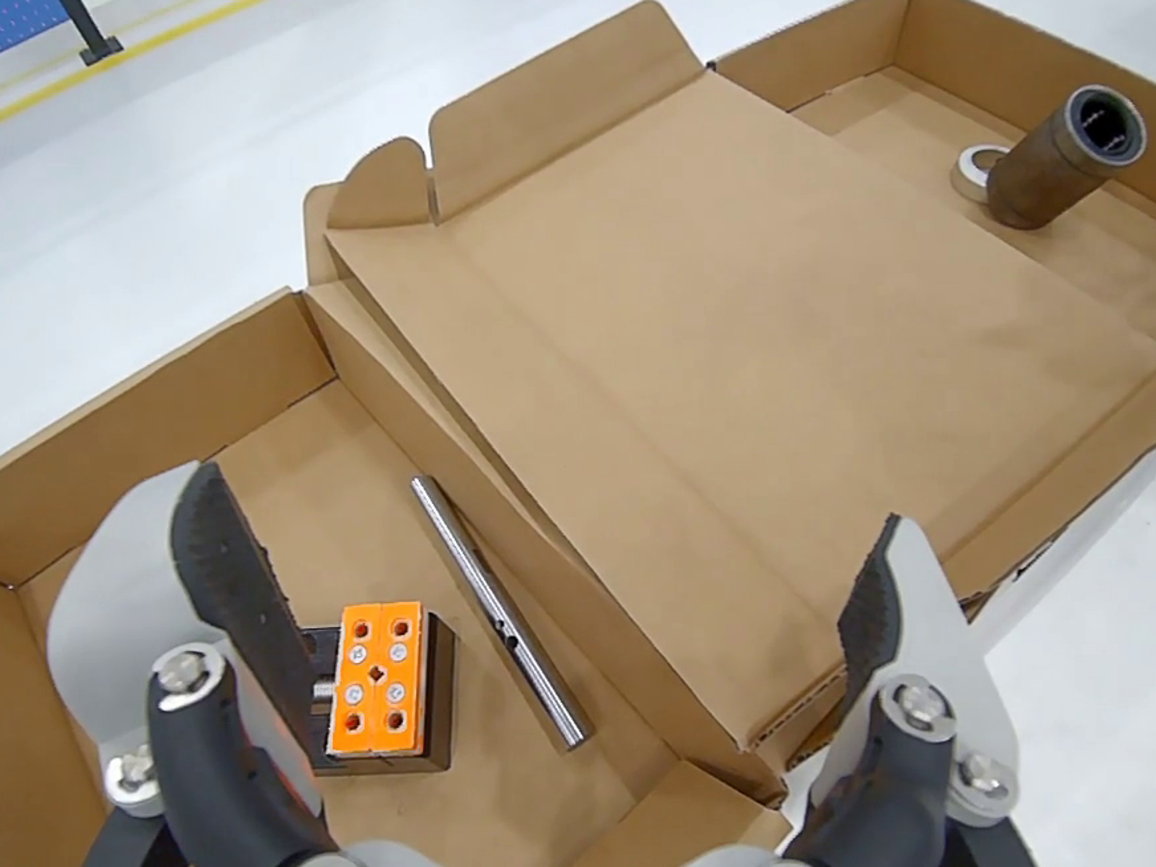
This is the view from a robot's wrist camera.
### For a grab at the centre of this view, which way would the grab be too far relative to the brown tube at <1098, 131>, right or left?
Left

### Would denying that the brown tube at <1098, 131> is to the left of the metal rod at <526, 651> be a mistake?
No

